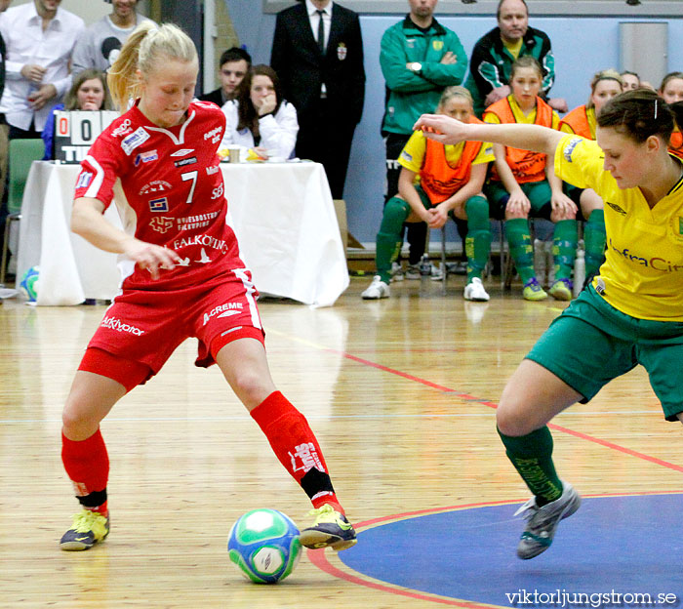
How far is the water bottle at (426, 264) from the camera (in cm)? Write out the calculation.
Opposite edges: (425, 254), (422, 275)
Actual size ≈ 19.9 cm
Size in pixels = sqrt((425 - 422)^2 + (275 - 254)^2) = 21 px
Focal length ≈ 2110 px
Depth = focal length * actual size / size in pixels = 2110 * 19.9 / 21 = 1999.5 cm
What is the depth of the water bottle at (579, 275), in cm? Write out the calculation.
Opposite edges: (580, 248), (578, 295)
Actual size ≈ 38.6 cm
Size in pixels = sqrt((580 - 578)^2 + (295 - 248)^2) = 47 px
Depth = focal length * actual size / size in pixels = 2110 * 38.6 / 47 = 1732.9 cm
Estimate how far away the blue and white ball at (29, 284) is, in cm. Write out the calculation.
Opposite edges: (33, 266), (30, 302)
Actual size ≈ 26.8 cm
Size in pixels = sqrt((33 - 30)^2 + (302 - 266)^2) = 36 px
Depth = focal length * actual size / size in pixels = 2110 * 26.8 / 36 = 1570.8 cm
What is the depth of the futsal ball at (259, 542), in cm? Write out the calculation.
Opposite edges: (264, 508), (264, 584)
Actual size ≈ 18.1 cm
Size in pixels = 584 - 508 = 76 px
Depth = focal length * actual size / size in pixels = 2110 * 18.1 / 76 = 502.5 cm
